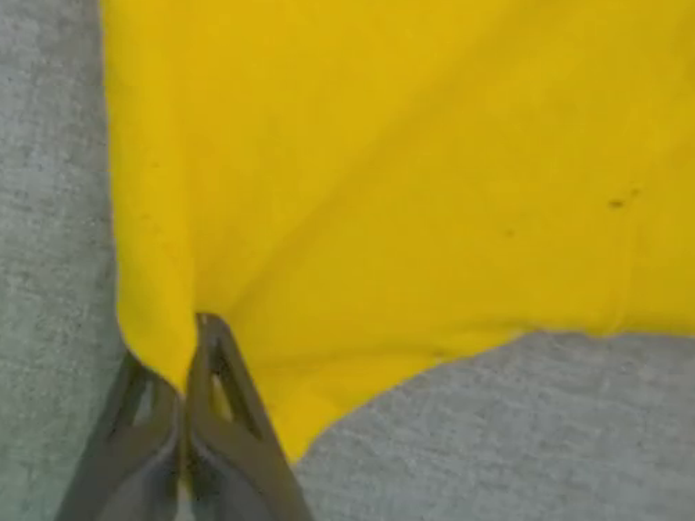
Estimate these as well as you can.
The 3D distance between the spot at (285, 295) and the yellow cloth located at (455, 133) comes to 4 centimeters.
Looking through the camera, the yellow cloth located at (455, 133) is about 12 centimeters away.
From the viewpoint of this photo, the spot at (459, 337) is 12 centimeters away.
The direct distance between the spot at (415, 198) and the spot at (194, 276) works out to 4 centimeters.
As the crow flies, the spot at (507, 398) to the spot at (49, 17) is 10 centimeters.
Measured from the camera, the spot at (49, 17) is 10 centimeters away.
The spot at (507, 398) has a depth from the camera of 12 centimeters.
